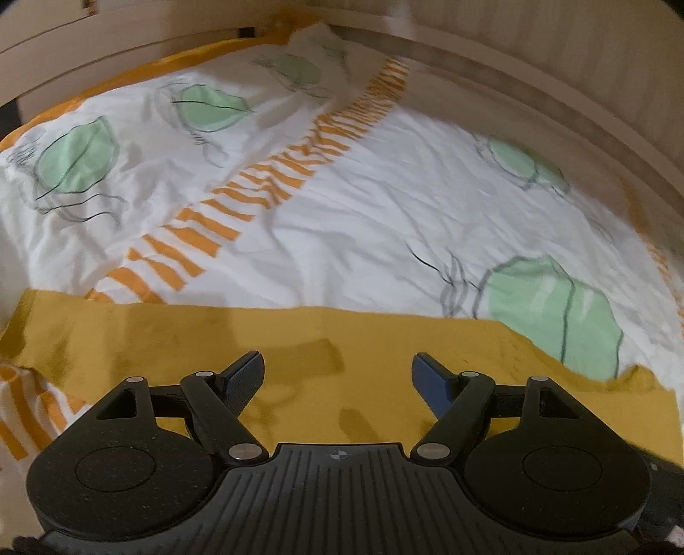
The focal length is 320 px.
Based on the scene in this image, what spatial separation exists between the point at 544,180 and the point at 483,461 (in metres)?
0.67

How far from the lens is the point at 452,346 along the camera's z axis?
25.7 centimetres

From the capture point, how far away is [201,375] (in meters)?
0.10

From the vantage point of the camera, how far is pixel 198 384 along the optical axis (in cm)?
8.9

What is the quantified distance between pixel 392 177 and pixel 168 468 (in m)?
0.44

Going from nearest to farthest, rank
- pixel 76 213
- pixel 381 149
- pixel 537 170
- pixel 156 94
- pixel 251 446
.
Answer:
1. pixel 251 446
2. pixel 76 213
3. pixel 156 94
4. pixel 381 149
5. pixel 537 170

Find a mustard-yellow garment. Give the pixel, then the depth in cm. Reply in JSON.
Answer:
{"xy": [214, 337], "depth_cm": 22.4}

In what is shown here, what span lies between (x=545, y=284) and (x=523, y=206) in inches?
8.13

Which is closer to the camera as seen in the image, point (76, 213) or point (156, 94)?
point (76, 213)

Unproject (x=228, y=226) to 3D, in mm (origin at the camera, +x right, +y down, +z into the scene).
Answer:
(-109, -60, 302)

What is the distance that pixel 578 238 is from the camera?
0.42 metres

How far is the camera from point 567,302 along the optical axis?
31.4cm

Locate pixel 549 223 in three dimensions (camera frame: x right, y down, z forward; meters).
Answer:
(0.352, -0.105, 0.441)

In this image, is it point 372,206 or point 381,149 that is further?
point 381,149

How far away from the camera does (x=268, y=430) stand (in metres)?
0.19

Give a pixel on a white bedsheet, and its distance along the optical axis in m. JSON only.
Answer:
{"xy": [342, 222], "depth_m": 0.346}

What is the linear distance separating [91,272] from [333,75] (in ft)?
2.13

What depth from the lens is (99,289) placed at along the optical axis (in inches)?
9.19

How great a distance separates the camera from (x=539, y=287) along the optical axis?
0.32 m
